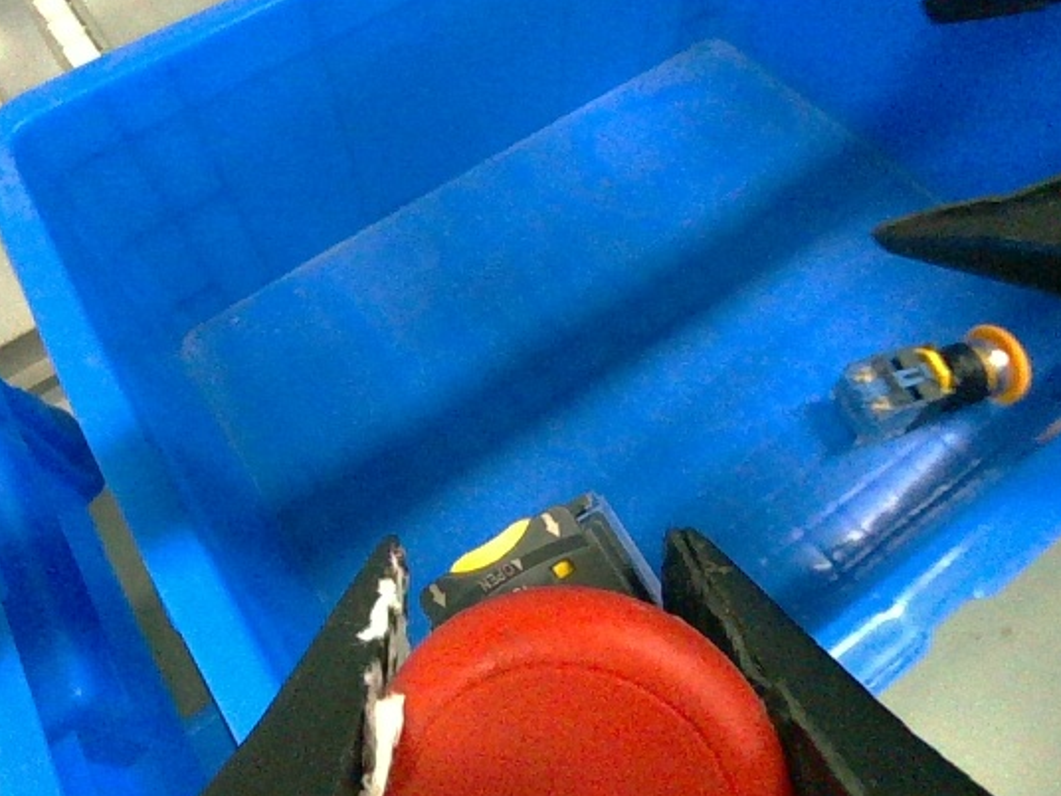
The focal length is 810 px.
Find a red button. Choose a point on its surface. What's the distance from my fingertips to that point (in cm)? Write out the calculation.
Where the fingertips would meet: pixel (537, 565), depth ≈ 10.0 cm
Red button: pixel (573, 713), depth ≈ 6.8 cm
Ahead = object depth − fingertip depth = 6.8 − 10.0 = -3.2 cm
Right of the fingertips ≈ 0.0 cm
Down from the fingertips ≈ 0.5 cm
Total distance = √(ahead² + right² + down²) = √((-3.2)² + 0.0² + 0.5²) = 3.2 cm
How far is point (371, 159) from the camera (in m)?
0.419
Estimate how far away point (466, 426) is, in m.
0.406
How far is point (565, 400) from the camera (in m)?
0.410
